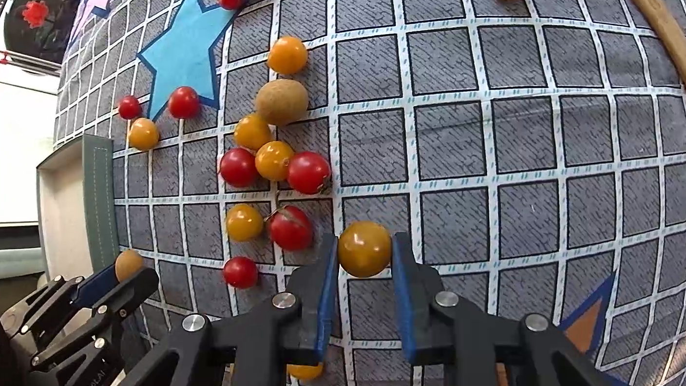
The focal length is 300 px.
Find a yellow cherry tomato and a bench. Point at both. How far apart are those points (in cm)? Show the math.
Yellow cherry tomato: pixel (365, 249), depth ≈ 11.1 cm
Bench: pixel (565, 176), depth ≈ 12.9 cm
Offset in the image plane ≈ 10.7 cm
Depth offset = 12.9 - 11.1 = 1.8 cm
Distance = √(offset in the image plane² + depth offset²) = √(10.7² + 1.8²) = 10.9 cm
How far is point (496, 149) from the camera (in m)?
0.14
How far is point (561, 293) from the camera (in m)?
0.12
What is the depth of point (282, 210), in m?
0.14
